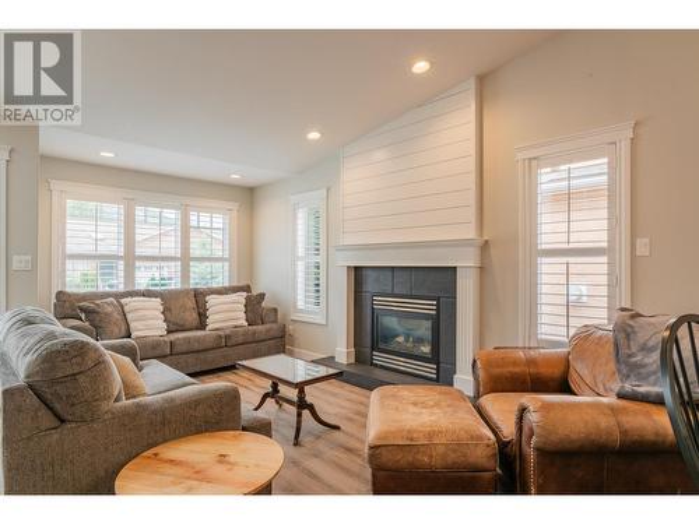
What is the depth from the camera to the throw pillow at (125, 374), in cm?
192.2
